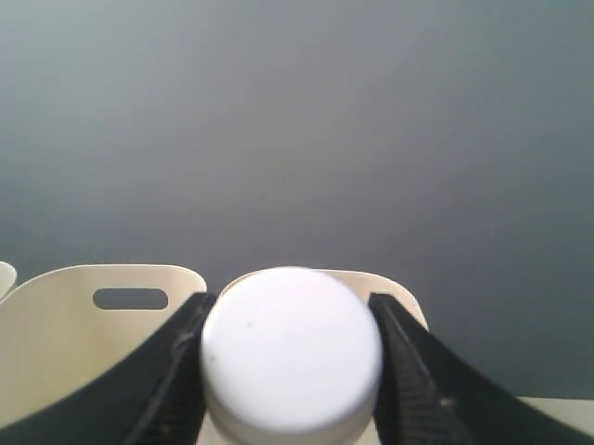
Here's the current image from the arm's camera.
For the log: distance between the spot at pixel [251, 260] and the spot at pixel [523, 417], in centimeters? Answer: The distance is about 73.8 centimeters.
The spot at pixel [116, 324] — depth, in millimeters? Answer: 472 millimeters or so.
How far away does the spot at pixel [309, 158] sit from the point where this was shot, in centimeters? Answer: 70.8 centimeters from the camera.
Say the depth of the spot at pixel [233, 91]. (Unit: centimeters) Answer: Roughly 67.8 centimeters from the viewpoint.
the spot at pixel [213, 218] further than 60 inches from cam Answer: nope
